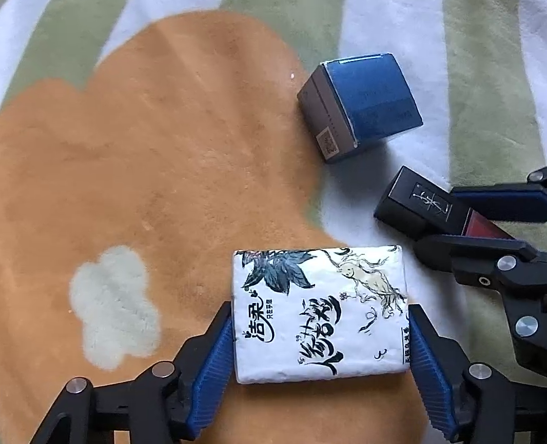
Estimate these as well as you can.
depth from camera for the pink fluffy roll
The camera can't see the pink fluffy roll from here.

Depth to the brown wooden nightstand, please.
I don't see any brown wooden nightstand in this image.

I'm checking: the point at column 409, row 335 further than 7cm from the camera? Return a boolean.
True

The point at column 435, row 442 — depth?
Around 10.4cm

In the actual world, the white tissue pack at column 320, row 313 is how far from the point at column 452, row 207?
Around 7.1cm

what is distance of the blue box to the camera
Around 10.9cm

